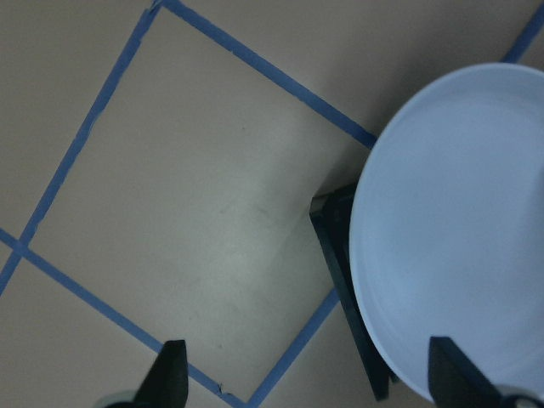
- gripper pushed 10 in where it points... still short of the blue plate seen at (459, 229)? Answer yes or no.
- no
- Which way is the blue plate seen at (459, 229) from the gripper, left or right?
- right
